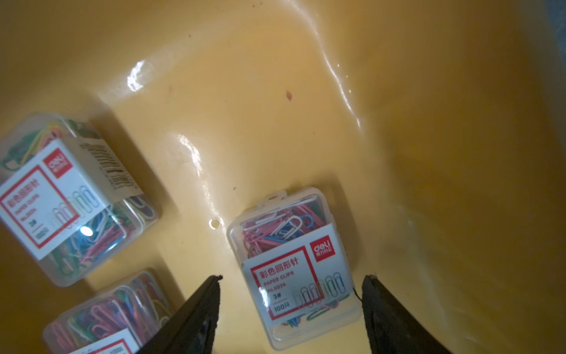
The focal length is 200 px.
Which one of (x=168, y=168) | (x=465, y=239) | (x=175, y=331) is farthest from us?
(x=168, y=168)

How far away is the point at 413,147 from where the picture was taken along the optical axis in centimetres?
9.7

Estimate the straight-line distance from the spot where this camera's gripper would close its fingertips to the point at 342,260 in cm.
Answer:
2.9

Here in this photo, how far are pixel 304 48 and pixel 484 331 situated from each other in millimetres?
180

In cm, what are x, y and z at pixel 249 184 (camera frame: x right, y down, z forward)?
(-2.3, 0.5, 12.0)

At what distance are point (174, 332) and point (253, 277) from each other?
0.130 ft

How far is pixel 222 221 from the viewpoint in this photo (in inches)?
4.84

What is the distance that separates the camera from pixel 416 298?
133mm

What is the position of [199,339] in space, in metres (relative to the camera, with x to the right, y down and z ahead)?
(-0.036, 0.062, 0.080)

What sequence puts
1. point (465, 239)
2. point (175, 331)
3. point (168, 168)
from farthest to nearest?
point (168, 168) > point (465, 239) > point (175, 331)

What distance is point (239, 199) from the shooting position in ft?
0.399

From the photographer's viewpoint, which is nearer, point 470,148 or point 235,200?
point 470,148

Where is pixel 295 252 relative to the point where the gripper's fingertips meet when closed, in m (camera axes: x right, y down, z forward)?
(0.003, -0.015, 0.003)

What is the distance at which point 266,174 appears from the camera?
4.72 inches

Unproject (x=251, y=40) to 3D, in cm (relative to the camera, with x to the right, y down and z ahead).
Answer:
(-2.0, -6.9, 10.9)

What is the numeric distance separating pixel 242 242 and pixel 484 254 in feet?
0.365

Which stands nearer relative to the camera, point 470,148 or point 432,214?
point 470,148

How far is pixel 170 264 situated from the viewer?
0.409 ft

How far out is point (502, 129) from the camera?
0.061 m

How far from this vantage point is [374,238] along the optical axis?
0.127 metres

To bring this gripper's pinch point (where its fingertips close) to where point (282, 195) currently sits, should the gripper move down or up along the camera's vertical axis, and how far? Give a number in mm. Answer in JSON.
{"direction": "up", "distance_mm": 39}

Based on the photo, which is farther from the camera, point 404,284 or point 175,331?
point 404,284

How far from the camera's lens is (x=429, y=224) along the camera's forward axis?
0.367ft

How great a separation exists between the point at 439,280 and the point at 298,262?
9.7 centimetres

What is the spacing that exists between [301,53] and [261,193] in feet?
0.255

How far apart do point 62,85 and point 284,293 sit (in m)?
0.150

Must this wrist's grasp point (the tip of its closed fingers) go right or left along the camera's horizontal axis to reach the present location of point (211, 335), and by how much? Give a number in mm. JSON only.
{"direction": "left", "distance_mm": 35}
